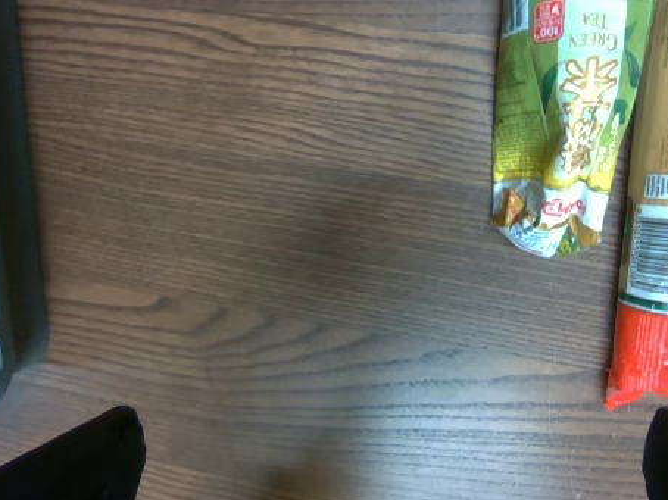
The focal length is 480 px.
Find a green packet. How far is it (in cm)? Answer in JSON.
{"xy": [571, 49], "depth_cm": 18.7}
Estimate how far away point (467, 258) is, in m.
0.264
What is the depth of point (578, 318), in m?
0.263
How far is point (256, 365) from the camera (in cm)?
29.9
